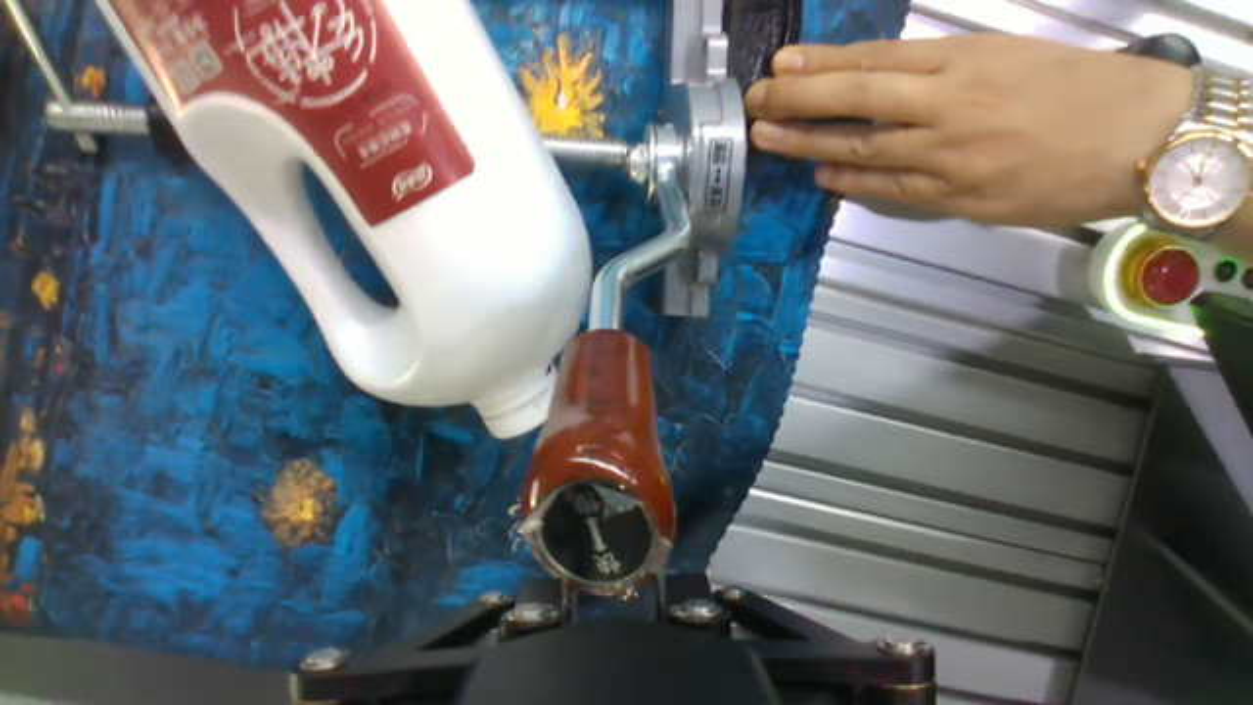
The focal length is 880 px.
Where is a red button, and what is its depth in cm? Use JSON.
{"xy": [1169, 275], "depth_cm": 43.7}
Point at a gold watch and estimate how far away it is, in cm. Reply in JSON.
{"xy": [1193, 181], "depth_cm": 34.7}
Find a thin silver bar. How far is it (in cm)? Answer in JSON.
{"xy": [605, 298], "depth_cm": 31.5}
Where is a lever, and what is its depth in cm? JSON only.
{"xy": [603, 416], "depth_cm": 19.9}
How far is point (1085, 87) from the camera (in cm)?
36.9
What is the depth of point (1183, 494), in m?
0.51
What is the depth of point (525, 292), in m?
0.35
